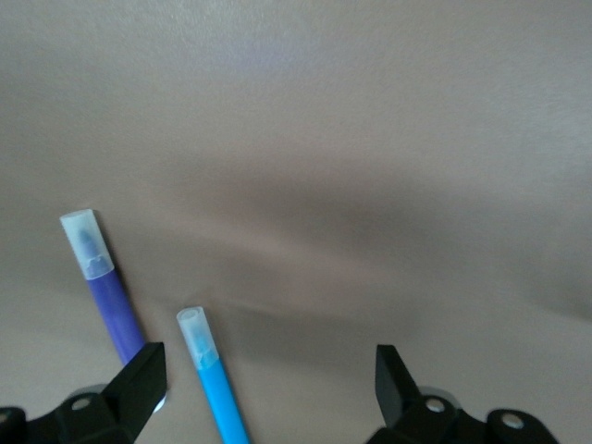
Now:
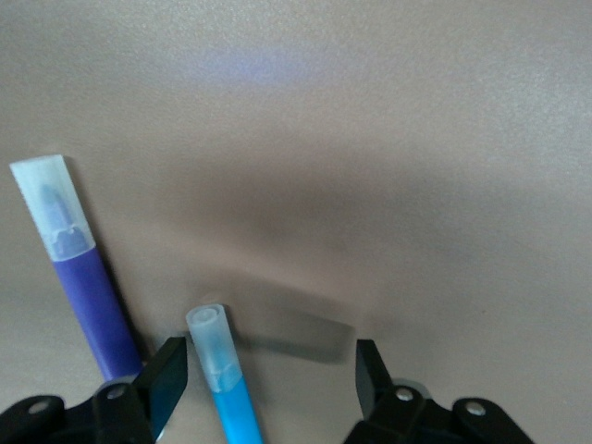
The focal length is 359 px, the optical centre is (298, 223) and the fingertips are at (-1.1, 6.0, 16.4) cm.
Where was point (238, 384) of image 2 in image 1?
[215, 363]
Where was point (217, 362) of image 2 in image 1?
[199, 347]
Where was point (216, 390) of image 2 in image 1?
[199, 367]
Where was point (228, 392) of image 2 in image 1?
[208, 368]
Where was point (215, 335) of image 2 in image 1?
[196, 328]
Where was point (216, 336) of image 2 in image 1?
[198, 329]
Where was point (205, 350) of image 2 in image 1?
[190, 338]
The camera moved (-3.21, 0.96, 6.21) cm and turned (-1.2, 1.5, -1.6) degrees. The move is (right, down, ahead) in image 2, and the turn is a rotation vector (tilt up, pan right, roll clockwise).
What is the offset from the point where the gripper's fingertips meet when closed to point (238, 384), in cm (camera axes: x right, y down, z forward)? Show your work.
Same point in image 1: (215, 363)
Lens distortion: small
Without the rotation = (215, 363) rotated by (1.2, -1.5, 1.6) degrees = (202, 353)
Shift in x = 202 - 238 = -36 px
Pixels from centre = 202 - 298 = -96 px
Depth = (focal length * move right - pixels from centre * move ahead) / shift = (359 * (-3.21) - (-96) * 6.21) / (-36) = (-1152.39 - (-596.16)) / (-36) = -556.23 / (-36) = 15.5 cm
Right of the camera = (x - centre x) * depth / focal length = (238 - 298) * 15.5 / 359 = -2.6 cm
Down from the camera = (y - centre y) * depth / focal length = (384 - 223) * 15.5 / 359 = 7.0 cm
From the fingertips = (right, down, depth) - fingertips = (-2.6, 7.0, 15.5) - (-1.1, 6.0, 16.4) = (-1.5, 1.0, -0.9) cm
Would closing now pinch that exact spot? yes
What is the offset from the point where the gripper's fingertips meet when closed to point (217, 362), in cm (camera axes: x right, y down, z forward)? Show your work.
Same point in image 1: (199, 347)
Lens distortion: small
Without the rotation = (199, 347) rotated by (1.2, -1.5, 1.6) degrees = (186, 337)
Shift in x = 186 - 217 = -31 px
Pixels from centre = 186 - 298 = -112 px
Depth = (focal length * move right - pixels from centre * move ahead) / shift = (359 * (-3.21) - (-112) * 6.21) / (-31) = (-1152.39 - (-695.52)) / (-31) = -456.87 / (-31) = 14.7 cm
Right of the camera = (x - centre x) * depth / focal length = (217 - 298) * 14.7 / 359 = -3.3 cm
Down from the camera = (y - centre y) * depth / focal length = (362 - 223) * 14.7 / 359 = 5.7 cm
From the fingertips = (right, down, depth) - fingertips = (-3.3, 5.7, 14.7) - (-1.1, 6.0, 16.4) = (-2.2, -0.3, -1.7) cm
Would closing now pinch that exact spot? maybe
